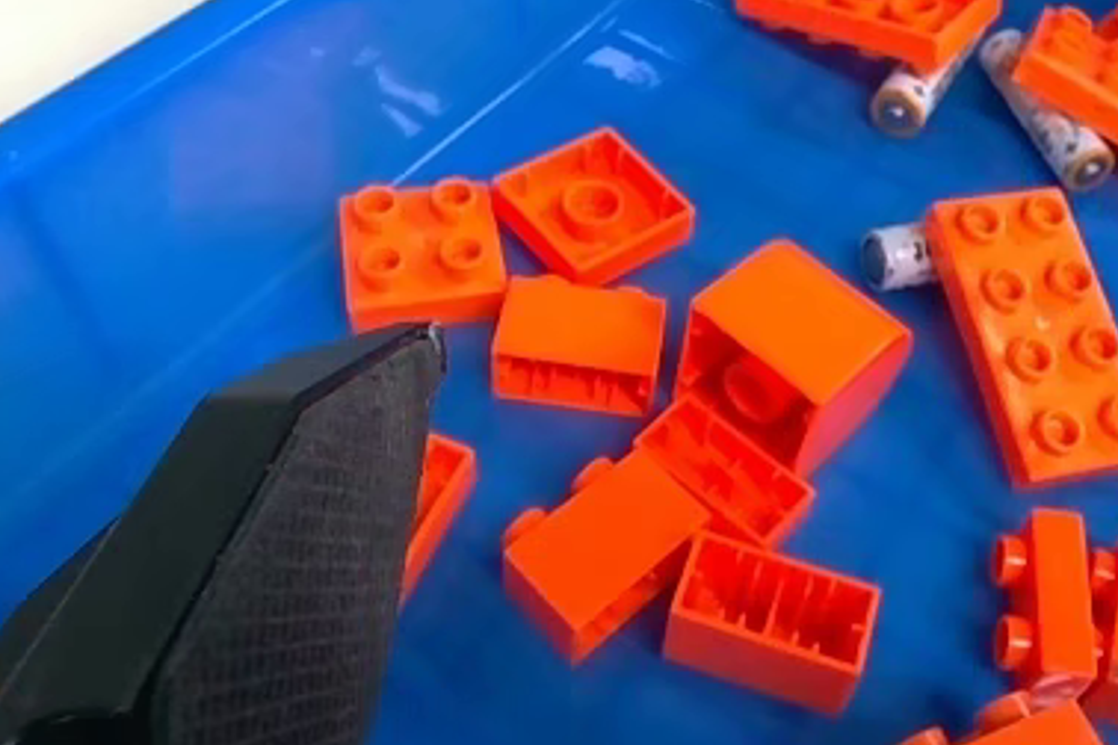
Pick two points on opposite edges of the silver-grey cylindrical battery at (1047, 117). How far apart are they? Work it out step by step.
True size ≈ 4.7 cm
Edges: (987, 39), (1099, 184)
Size in the image = √((1099 - 987)² + (184 - 39)²) = 183 px
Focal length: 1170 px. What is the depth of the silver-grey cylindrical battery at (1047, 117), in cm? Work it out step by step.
Depth = focal length × true size / size in the image = 1170 × 4.7 / 183 = 30.0 cm
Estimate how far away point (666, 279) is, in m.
0.24
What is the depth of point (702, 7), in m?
0.30
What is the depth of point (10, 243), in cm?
17.3
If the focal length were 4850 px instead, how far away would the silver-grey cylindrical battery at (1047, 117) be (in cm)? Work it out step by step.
Depth = focal length × true size / size in the image = 4850 × 4.7 / 183 = 124.6 cm
